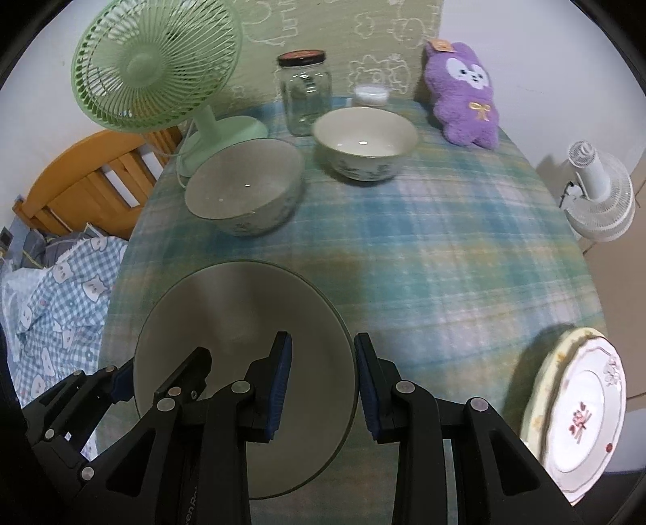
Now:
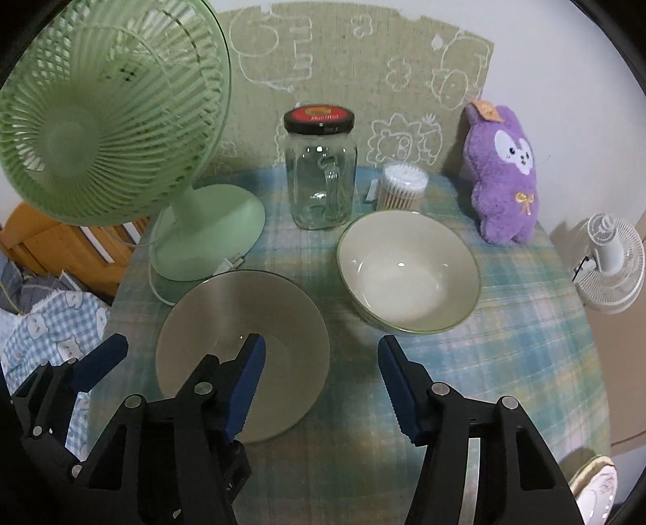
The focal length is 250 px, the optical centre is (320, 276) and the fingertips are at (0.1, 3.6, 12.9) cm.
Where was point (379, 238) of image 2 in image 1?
[346, 125]
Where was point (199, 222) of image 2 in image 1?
[218, 138]
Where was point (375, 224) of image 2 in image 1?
[342, 116]
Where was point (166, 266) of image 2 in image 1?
[191, 168]
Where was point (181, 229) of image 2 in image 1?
[204, 143]
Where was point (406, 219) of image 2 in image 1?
[366, 112]
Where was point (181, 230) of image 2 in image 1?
[203, 144]
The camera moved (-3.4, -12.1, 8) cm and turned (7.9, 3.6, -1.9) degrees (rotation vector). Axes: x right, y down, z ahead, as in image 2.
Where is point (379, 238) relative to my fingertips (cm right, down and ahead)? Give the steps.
In image 1: (346, 125)
Lens distortion: too large to triangulate
Depth ≈ 22.9 cm
Right of the camera ≈ 5.5 cm
Down from the camera ≈ -3.6 cm
From the fingertips = (right, down, depth) − fingertips = (5.5, -3.6, 22.9) − (0.1, 3.6, 12.9) = (5.4, -7.2, 10.0) cm
Between the fingers? no
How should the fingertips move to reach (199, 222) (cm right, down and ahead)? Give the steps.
In image 1: (218, 138)
Lens distortion: too large to triangulate
Depth ≈ 28.5 cm
Right of the camera ≈ -15.4 cm
Down from the camera ≈ -6.9 cm
From the fingertips = (right, down, depth) − fingertips = (-15.4, -6.9, 28.5) − (0.1, 3.6, 12.9) = (-15.5, -10.5, 15.6) cm
Between the fingers? no
